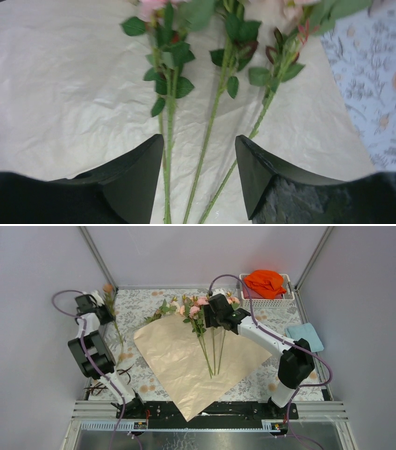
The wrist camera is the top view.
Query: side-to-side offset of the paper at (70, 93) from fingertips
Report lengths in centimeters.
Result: left: 20.3
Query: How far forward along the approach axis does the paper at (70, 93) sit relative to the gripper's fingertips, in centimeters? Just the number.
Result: 14.5
